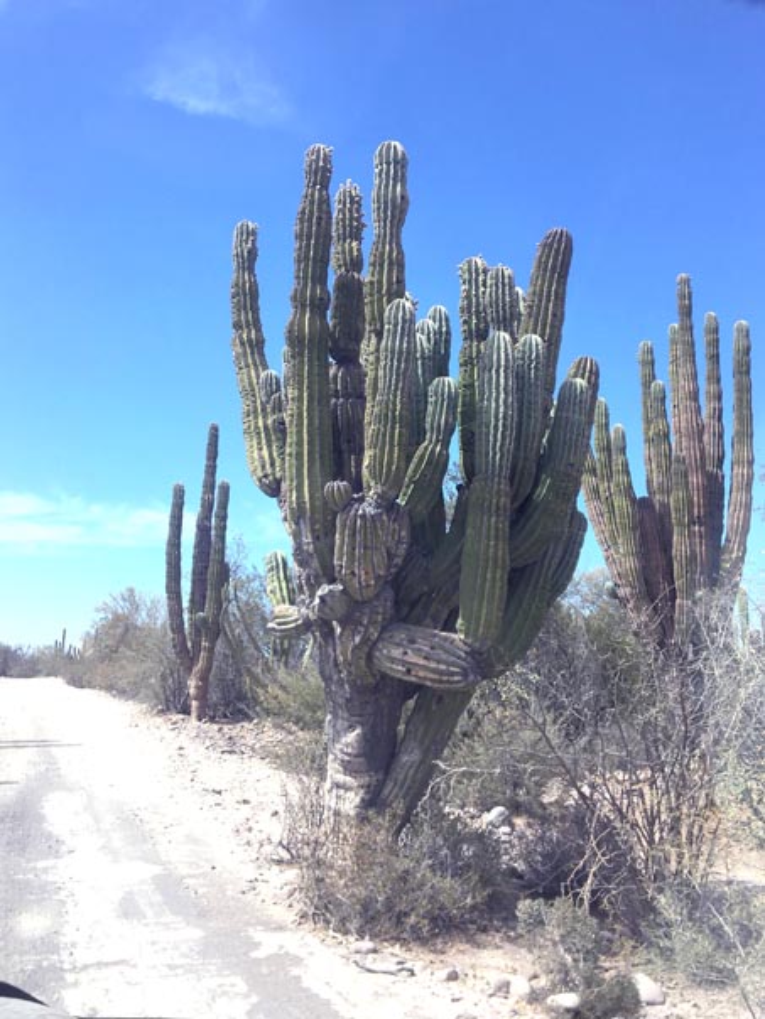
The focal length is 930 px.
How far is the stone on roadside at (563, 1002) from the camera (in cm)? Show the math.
Edges: (545, 1004), (580, 1002)
Actual size ≈ 20.4 cm
Size in the image = √((580 - 545)² + (1004 - 1002)²) = 35 px
Depth = focal length × actual size / size in the image = 930 × 20.4 / 35 = 542.1 cm
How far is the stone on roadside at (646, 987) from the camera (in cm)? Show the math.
Edges: (643, 973), (655, 1006)
Actual size ≈ 21.3 cm
Size in the image = √((655 - 643)² + (1006 - 973)²) = 35 px
Depth = focal length × actual size / size in the image = 930 × 21.3 / 35 = 566.0 cm
